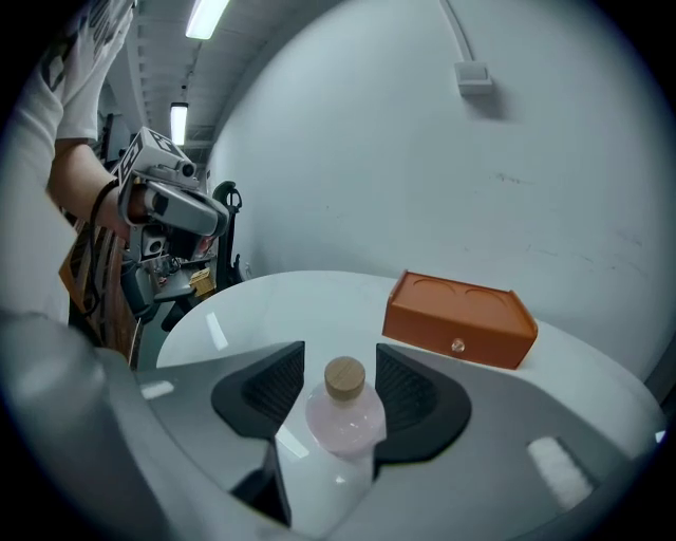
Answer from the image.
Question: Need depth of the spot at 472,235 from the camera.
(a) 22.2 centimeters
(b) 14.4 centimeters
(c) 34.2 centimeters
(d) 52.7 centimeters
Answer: (c)

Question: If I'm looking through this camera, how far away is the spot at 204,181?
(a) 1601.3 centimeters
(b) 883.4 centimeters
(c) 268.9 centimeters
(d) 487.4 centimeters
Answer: (c)

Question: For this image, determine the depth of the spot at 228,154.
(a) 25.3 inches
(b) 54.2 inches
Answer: (b)

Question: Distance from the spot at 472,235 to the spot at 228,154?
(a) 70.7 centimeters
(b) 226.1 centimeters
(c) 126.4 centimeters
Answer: (b)

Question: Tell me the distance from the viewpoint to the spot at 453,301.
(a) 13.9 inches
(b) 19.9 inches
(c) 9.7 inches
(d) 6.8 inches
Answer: (c)

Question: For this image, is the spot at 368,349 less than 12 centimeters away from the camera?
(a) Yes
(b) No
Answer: (b)

